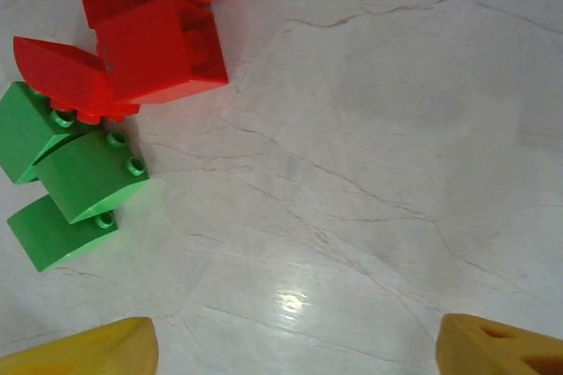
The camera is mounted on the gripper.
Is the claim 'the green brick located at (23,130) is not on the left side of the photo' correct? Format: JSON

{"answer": "no"}

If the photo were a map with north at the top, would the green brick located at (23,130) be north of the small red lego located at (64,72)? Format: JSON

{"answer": "no"}

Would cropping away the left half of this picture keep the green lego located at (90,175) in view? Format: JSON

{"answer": "no"}

